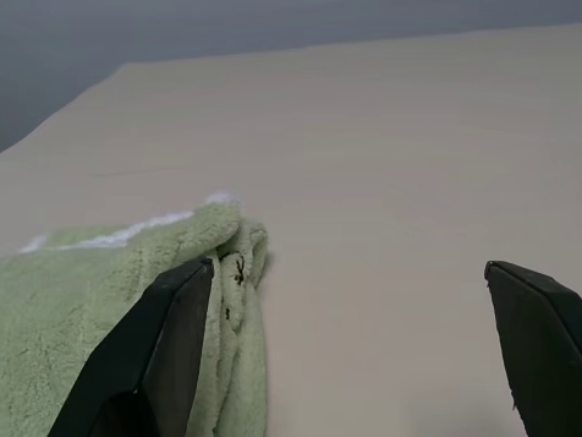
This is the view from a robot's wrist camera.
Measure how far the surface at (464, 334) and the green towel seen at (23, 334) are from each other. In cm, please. 17.7
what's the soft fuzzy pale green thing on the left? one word Towel
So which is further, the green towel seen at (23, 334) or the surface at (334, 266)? surface at (334, 266)
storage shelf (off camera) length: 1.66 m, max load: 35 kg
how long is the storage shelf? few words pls 1.66 m long
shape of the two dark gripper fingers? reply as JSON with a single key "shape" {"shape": "tapered, narrowing toward the tip"}
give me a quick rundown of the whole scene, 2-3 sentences A folded light green towel with a white edge lies at the left on a plain beige surface. Two dark gripper fingers come in from the bottom left and the right side. The rest of the surface looks empty, with a grey-blue background beyond it.
